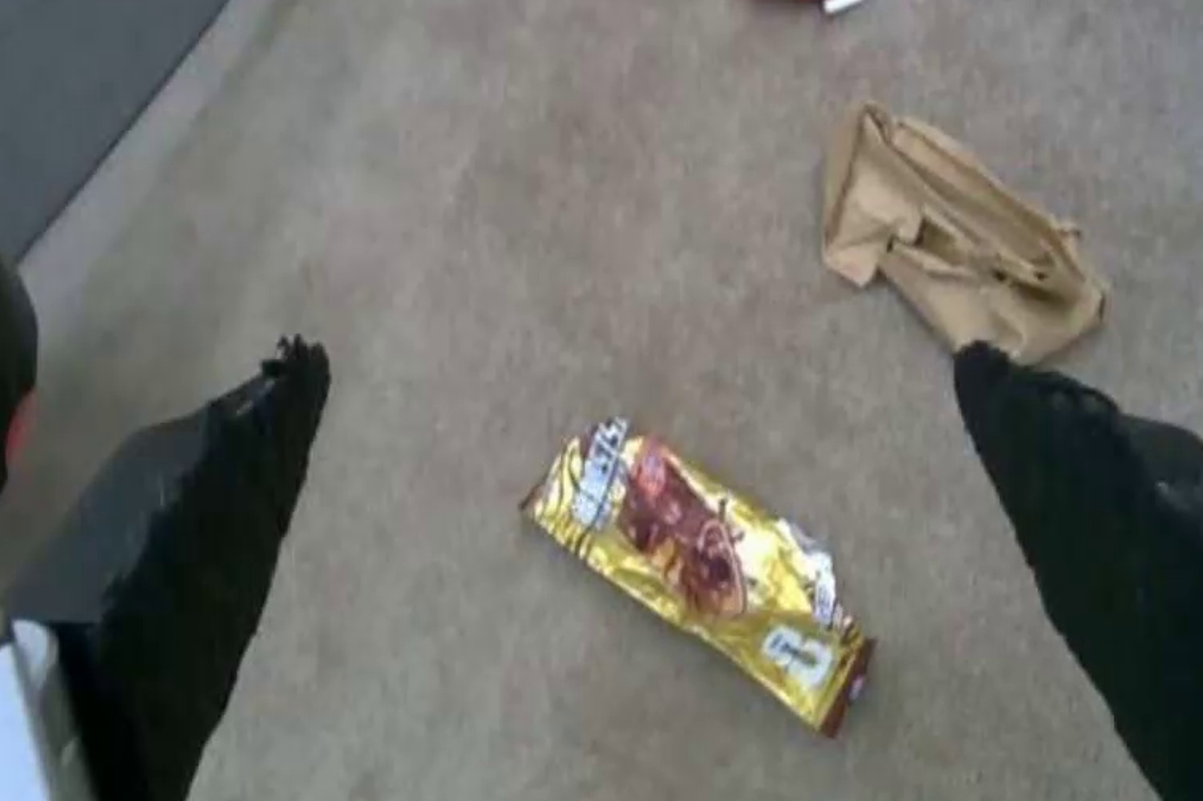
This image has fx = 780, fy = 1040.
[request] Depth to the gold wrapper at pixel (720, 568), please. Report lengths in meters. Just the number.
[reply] 0.414
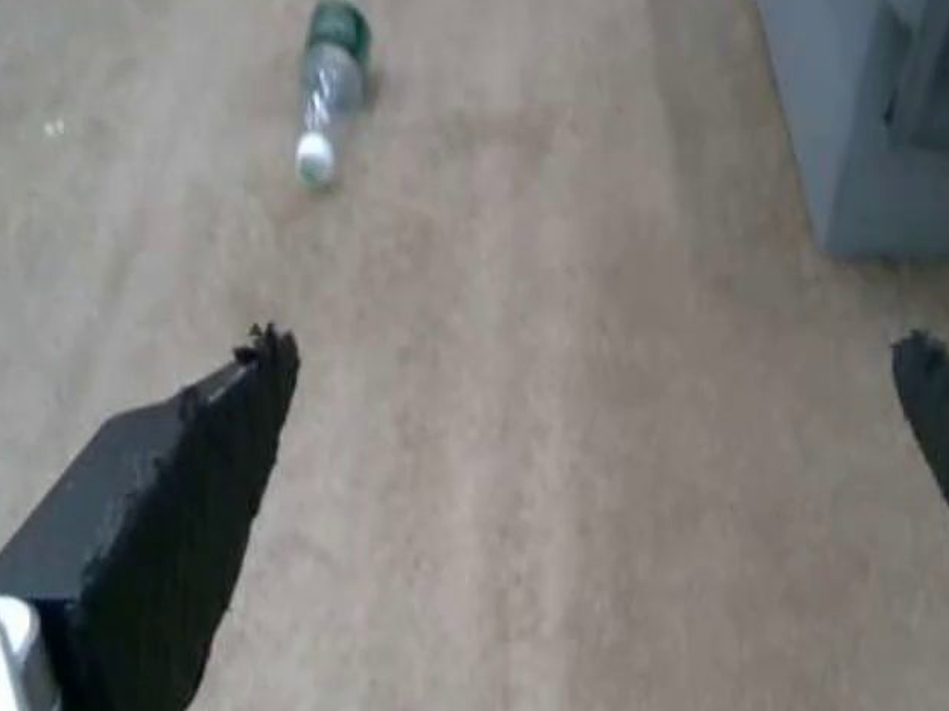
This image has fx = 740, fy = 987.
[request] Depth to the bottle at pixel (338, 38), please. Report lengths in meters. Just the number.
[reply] 0.689
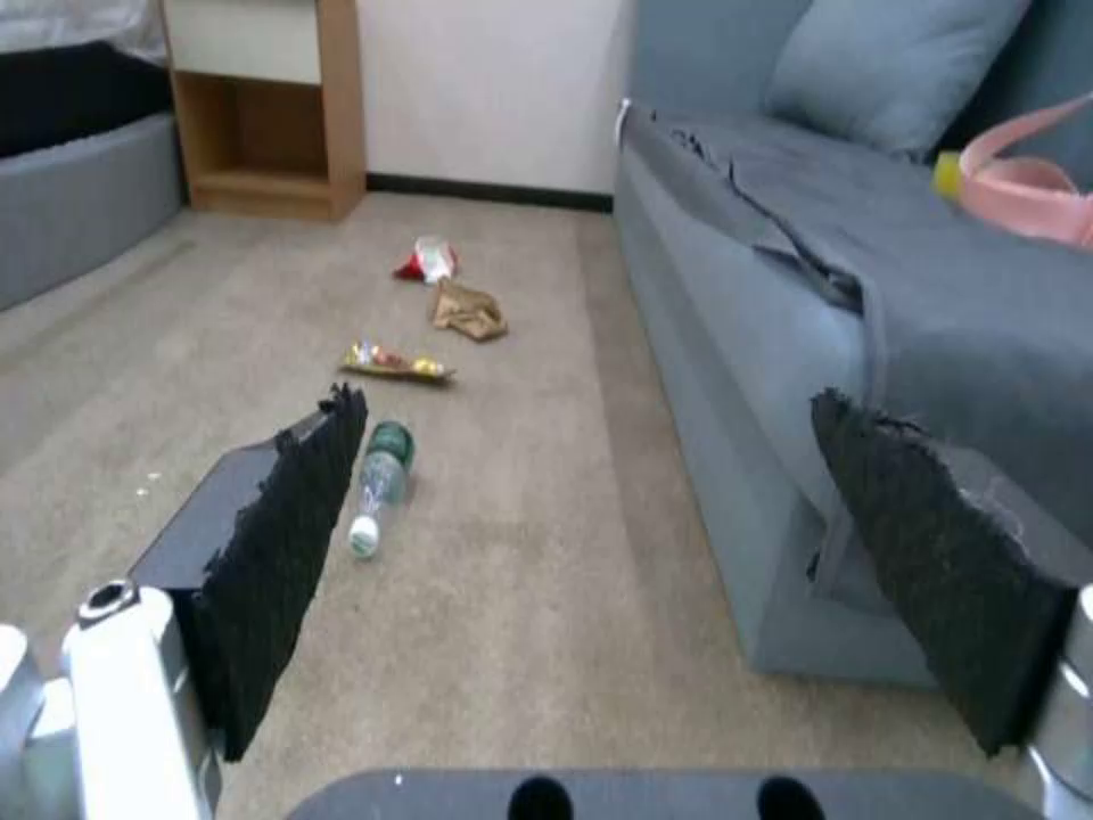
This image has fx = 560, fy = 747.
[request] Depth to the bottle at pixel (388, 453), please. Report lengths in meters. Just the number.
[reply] 0.694
